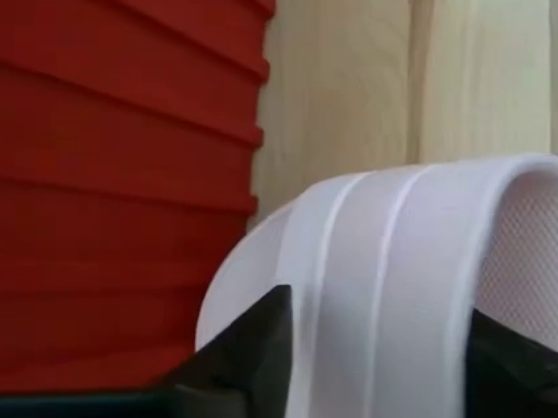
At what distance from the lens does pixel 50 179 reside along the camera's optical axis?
14.2 cm

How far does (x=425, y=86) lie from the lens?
15.5 cm

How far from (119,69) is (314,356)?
0.390 feet

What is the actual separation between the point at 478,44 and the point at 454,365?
115mm

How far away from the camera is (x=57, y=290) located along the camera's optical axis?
0.478 feet

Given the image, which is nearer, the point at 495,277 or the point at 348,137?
the point at 495,277

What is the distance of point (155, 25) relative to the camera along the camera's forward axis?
16.4 cm

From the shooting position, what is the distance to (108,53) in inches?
5.99

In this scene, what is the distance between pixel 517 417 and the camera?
5.9 cm

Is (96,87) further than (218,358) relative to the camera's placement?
Yes

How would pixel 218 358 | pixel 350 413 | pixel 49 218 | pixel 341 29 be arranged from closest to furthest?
1. pixel 218 358
2. pixel 350 413
3. pixel 49 218
4. pixel 341 29

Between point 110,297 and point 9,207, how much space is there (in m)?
0.04

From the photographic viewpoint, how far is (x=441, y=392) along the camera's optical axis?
79mm

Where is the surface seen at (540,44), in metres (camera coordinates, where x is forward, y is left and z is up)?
(0.132, -0.084, 0.053)

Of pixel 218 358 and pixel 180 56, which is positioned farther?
pixel 180 56

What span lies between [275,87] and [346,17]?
0.04 metres

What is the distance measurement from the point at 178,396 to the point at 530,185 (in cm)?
10.4

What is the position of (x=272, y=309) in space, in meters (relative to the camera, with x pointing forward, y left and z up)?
(0.088, 0.001, -0.021)

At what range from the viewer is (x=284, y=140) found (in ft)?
0.64

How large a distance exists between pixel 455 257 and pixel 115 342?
13.0 cm

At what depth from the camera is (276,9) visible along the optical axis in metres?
0.21

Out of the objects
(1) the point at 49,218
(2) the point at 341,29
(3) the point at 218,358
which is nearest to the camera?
(3) the point at 218,358

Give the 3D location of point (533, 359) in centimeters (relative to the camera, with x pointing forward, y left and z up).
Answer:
(6.2, -3.9, -2.3)
